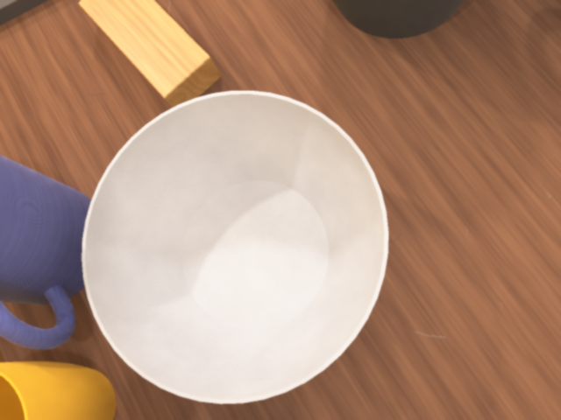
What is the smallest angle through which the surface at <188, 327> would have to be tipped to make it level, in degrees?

roughly 50°

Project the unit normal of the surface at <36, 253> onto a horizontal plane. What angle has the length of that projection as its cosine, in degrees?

roughly 0°

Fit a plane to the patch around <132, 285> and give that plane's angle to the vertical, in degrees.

roughly 30°

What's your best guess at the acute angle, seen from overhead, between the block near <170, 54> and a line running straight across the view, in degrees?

roughly 49°

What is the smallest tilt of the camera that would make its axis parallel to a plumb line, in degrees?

roughly 17°

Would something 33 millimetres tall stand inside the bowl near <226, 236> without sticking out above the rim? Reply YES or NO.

YES

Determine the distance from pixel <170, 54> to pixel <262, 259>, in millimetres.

roughly 136 millimetres

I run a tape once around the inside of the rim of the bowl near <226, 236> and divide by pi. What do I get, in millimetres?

roughly 147 millimetres

